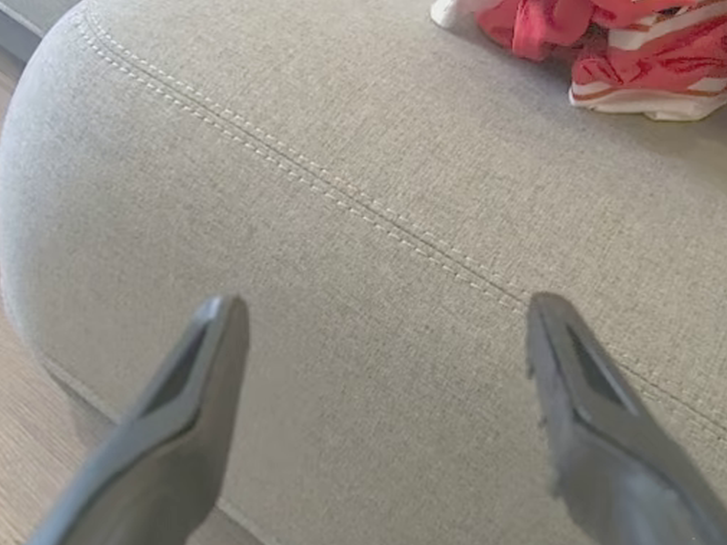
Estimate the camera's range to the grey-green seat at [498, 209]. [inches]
11.8
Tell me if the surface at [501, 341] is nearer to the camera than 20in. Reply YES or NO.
YES.
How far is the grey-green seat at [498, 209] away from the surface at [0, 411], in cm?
43.4
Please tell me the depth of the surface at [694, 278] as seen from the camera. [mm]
291
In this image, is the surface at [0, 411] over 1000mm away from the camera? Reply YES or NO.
NO.
